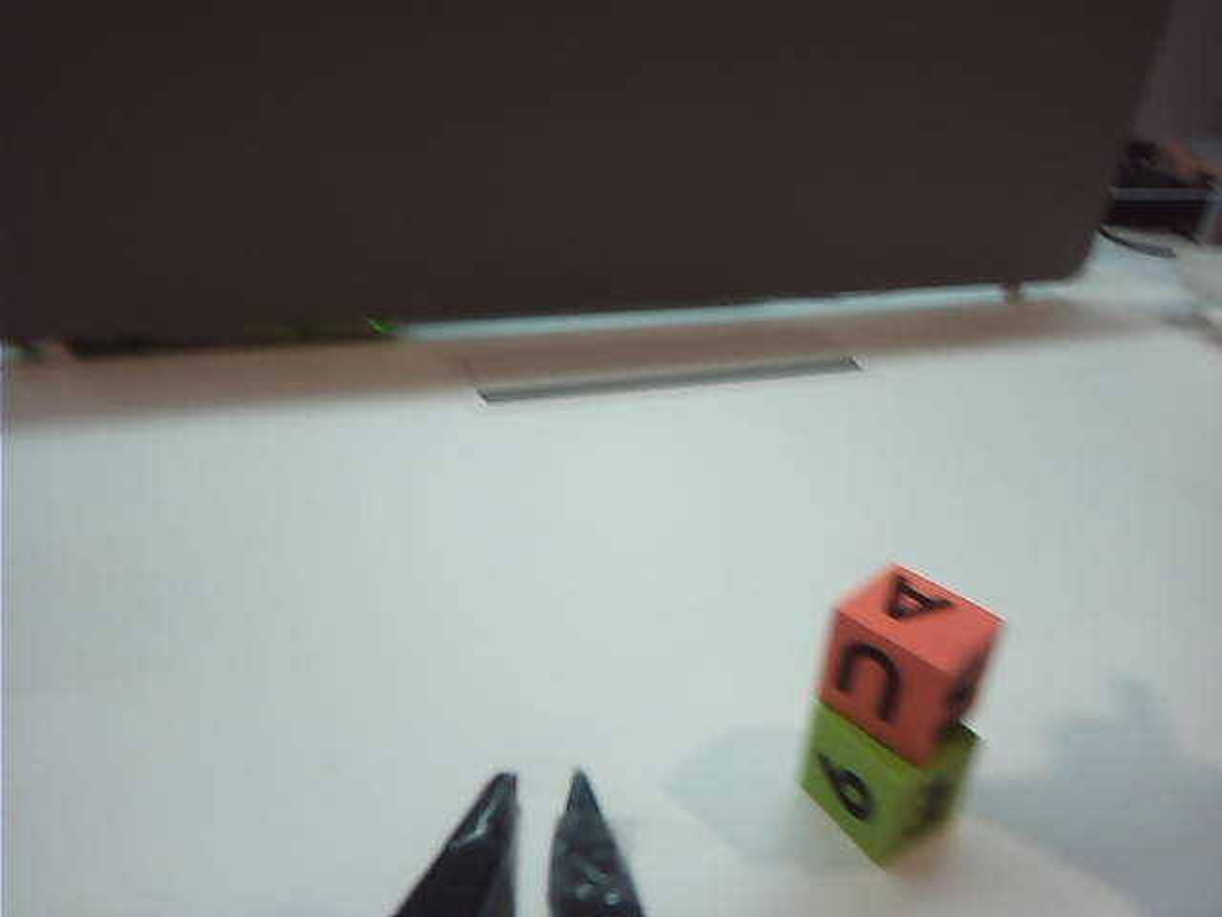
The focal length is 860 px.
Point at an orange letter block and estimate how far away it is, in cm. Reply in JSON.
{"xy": [909, 650], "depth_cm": 33.8}
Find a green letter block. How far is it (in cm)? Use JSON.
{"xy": [881, 797], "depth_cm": 35.8}
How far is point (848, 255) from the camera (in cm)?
89.5
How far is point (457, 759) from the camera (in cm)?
39.6
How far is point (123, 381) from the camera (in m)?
0.68
